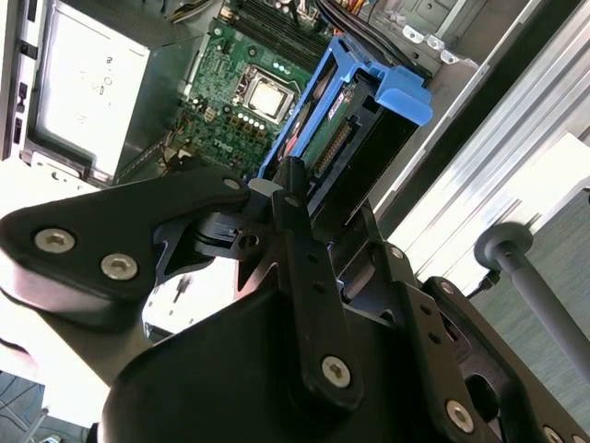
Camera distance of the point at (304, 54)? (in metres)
That's 0.408 metres.
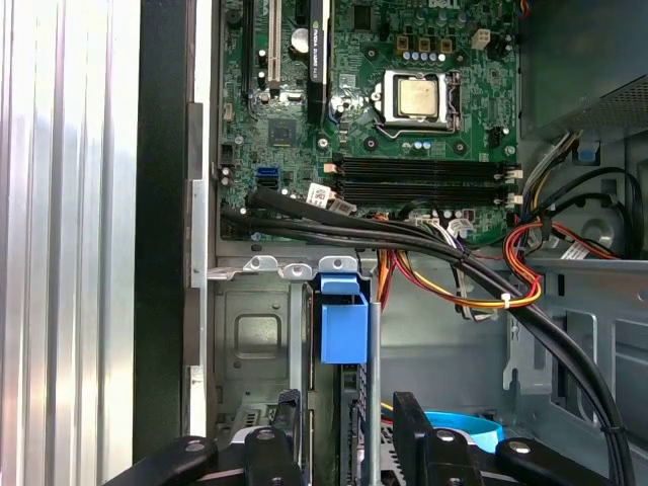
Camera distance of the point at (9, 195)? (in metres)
That's 0.315 metres.
